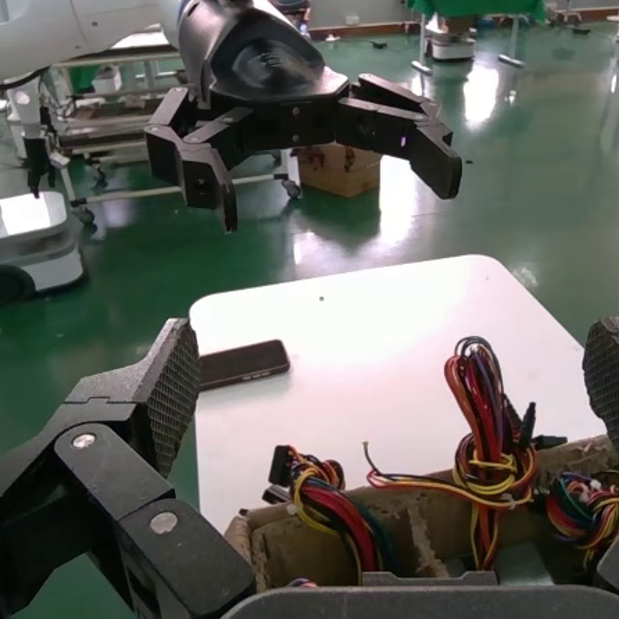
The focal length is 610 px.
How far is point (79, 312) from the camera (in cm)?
234.0
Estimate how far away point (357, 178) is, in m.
3.17
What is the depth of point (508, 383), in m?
0.86
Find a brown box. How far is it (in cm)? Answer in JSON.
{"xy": [337, 168], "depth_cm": 312.3}
